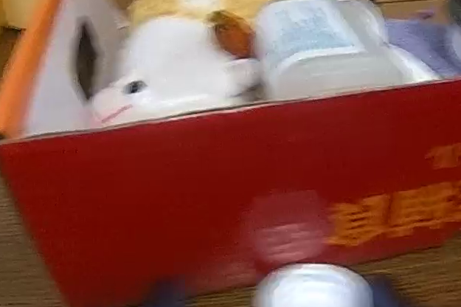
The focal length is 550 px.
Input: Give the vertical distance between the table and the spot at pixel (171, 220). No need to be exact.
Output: 4 cm
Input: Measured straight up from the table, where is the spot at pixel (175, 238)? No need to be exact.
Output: 3 cm
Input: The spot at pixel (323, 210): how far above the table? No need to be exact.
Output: 3 cm
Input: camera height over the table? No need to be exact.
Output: 14 cm
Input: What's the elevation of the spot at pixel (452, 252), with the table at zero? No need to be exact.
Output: 0 cm
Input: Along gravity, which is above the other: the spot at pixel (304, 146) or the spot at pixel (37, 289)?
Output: the spot at pixel (304, 146)
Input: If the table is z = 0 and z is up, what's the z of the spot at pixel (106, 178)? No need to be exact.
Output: 6 cm
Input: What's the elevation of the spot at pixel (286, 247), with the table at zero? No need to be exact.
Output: 2 cm
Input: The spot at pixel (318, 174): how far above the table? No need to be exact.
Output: 5 cm
